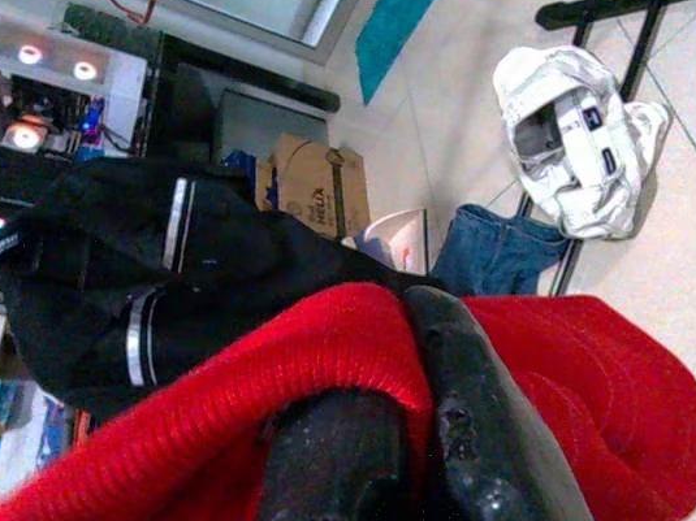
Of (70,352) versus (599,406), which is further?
(70,352)

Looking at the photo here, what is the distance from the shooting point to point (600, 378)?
0.374ft

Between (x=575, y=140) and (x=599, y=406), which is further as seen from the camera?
(x=575, y=140)

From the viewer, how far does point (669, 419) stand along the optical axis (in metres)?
0.115

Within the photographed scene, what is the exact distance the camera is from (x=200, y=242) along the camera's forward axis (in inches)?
28.89

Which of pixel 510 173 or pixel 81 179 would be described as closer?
pixel 81 179

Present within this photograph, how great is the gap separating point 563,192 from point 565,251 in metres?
0.132

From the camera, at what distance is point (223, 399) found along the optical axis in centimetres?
5.8

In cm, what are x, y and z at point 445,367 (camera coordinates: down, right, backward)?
(1.3, 1.2, -6.5)

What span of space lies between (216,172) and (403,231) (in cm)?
60.0

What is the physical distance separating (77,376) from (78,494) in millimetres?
627

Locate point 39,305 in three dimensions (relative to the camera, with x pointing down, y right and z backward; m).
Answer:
(0.054, -0.361, -0.617)

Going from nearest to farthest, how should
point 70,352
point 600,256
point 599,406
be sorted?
point 599,406
point 70,352
point 600,256

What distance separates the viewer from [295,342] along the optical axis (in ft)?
0.198

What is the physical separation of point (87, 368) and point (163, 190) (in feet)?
0.929

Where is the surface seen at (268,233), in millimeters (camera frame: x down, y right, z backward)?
(-40, -120, -792)

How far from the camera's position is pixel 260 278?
0.753 m

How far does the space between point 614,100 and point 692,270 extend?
28.9 cm

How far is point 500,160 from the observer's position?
3.591 feet

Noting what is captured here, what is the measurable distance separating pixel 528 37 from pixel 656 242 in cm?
54.3

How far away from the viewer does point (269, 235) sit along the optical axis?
790mm

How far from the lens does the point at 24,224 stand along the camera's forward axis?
2.148 feet

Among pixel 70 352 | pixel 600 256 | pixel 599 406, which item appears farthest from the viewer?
pixel 600 256
